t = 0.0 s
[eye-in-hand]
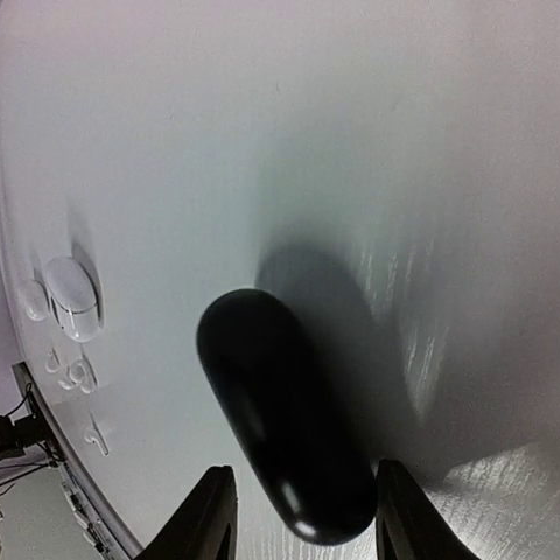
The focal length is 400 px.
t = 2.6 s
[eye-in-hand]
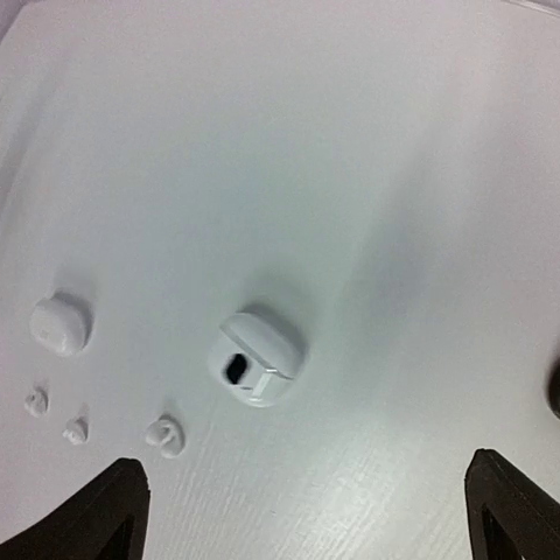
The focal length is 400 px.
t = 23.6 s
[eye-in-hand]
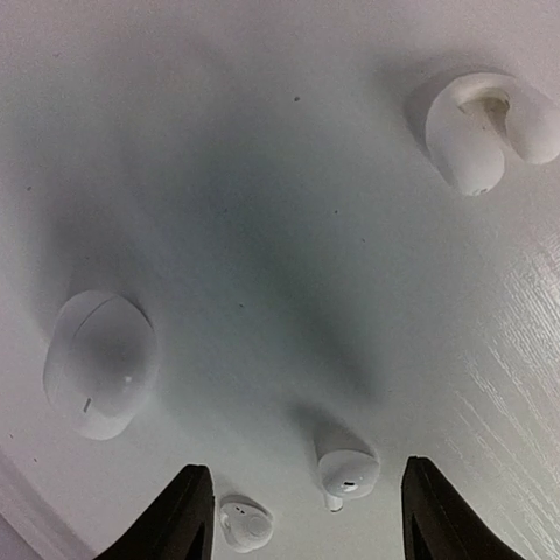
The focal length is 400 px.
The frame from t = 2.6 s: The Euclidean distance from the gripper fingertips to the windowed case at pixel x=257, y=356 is 0.128m.
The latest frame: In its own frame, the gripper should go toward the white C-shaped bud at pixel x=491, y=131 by 0.036m right and 0.084m up.
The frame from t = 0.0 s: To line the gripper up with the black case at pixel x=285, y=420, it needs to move 0.004m left.
